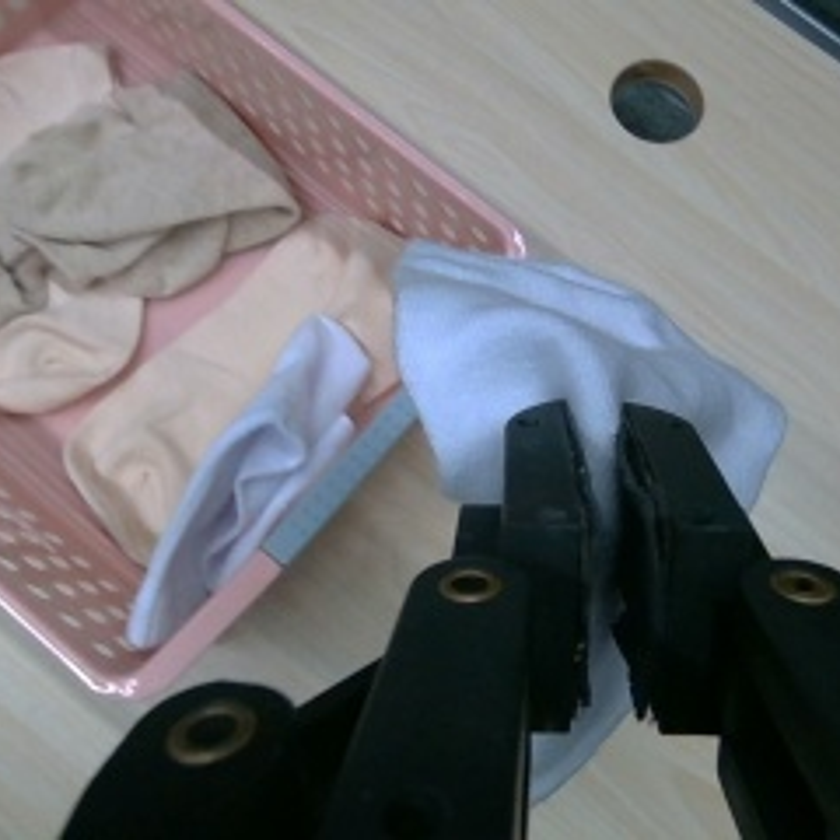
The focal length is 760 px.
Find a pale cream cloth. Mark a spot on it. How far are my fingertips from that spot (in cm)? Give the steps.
Where the fingertips would meet: pixel (587, 463), depth ≈ 11.2 cm
Pale cream cloth: pixel (138, 190), depth ≈ 33.3 cm
Forward = object depth - fingertip depth = 33.3 - 11.2 = 22.1 cm
Right of the fingertips ≈ -18.0 cm
Down from the fingertips ≈ -10.7 cm
Distance = √(forward² + right² + down²) = √(22.1² + (-18.0)² + (-10.7)²) = 30.4 cm
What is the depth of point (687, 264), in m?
0.377
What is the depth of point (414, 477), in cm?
34.3
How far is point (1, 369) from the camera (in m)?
0.332
